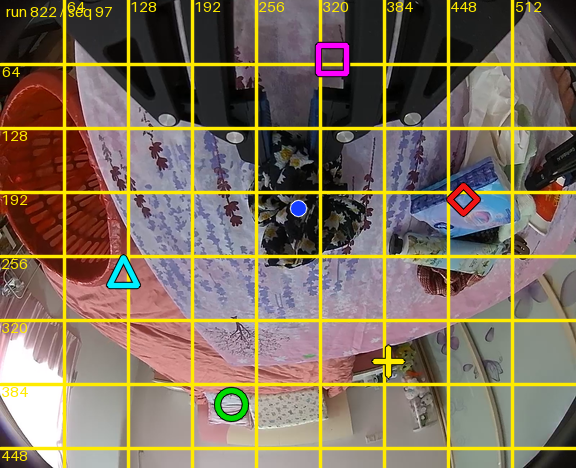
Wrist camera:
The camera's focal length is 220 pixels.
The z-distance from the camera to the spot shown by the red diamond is 10.0 cm.
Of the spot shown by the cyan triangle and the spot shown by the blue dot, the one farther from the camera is the spot shown by the cyan triangle.
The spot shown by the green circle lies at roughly 150.3 cm from the camera.
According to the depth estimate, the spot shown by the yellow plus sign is 151.1 cm from the camera.
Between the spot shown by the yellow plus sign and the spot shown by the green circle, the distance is 142.3 cm.
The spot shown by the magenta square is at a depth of 8.6 cm.
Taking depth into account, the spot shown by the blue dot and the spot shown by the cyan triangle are 65.6 cm apart.
